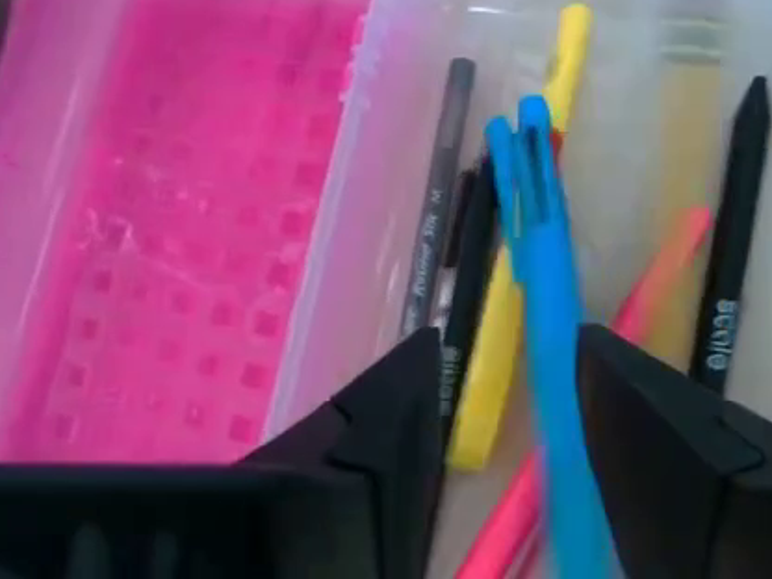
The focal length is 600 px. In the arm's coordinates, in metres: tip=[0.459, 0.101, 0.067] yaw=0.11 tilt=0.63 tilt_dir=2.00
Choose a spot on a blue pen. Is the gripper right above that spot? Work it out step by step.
Blue pen: pixel (544, 264)
Spot straight below the gripper: (538, 367)
Gap right in the image ≈ 0.003 m
Gap up in the image ≈ 0.027 m
Image right, in the arm's axes = (cos(yaw), sin(yaw)) = (cos(0.11), sin(0.11)) = (0.994, 0.110)
Image up, in the arm's axes = (-sin(yaw), cos(yaw)) = (-0.110, 0.994)
Move = gap right × image right + gap up × image up = 0.003 × (0.994, 0.110) + 0.027 × (-0.110, 0.994) = (0.000, 0.027) m
New position = tip + move = (0.459, 0.101) + (0.000, 0.027) = (0.459, 0.128) m
Distance to move = √(0.000² + 0.027²) = 0.027 m
Lined up (within 0.02 m)? 0.027 ≥ 0.02, so no
